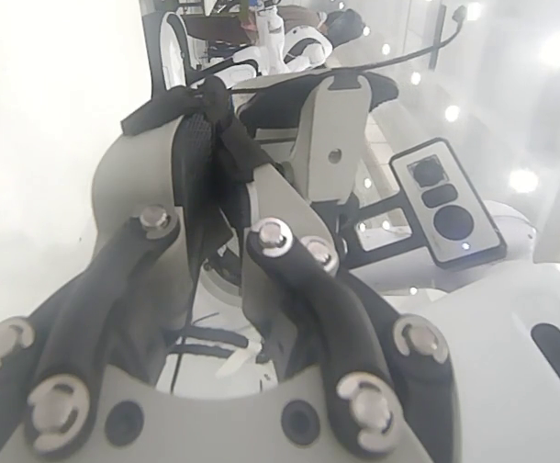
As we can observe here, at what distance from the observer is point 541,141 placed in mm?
4772

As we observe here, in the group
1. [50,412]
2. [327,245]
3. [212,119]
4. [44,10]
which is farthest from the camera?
[44,10]

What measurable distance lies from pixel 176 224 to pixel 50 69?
39.7 centimetres

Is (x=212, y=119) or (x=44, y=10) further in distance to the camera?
(x=44, y=10)

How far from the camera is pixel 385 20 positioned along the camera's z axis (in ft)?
20.851

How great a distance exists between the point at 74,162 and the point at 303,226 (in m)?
0.435

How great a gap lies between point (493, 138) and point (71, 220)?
571.7cm

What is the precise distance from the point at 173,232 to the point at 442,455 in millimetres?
61

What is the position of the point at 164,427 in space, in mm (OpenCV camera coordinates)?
(-18, 27, 67)

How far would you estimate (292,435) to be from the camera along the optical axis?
0.231 feet

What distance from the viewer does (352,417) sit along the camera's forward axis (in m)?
0.070

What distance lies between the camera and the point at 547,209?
4.964 meters

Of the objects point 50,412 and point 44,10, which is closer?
point 50,412

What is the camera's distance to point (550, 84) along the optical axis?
4488mm

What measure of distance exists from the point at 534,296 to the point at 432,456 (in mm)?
450

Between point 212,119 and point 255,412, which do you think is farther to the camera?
point 212,119

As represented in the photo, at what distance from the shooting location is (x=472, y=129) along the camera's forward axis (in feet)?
18.173

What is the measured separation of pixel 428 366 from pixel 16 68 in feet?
1.302

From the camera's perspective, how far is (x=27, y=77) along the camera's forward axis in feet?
1.119

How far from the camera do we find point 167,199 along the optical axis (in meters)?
0.107

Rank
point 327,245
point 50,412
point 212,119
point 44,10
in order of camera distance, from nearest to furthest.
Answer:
point 50,412, point 327,245, point 212,119, point 44,10

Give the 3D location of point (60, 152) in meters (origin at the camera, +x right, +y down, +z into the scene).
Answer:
(-0.243, -0.087, 0.415)

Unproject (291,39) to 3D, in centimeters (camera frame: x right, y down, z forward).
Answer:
(7.2, -117.5, 233.2)
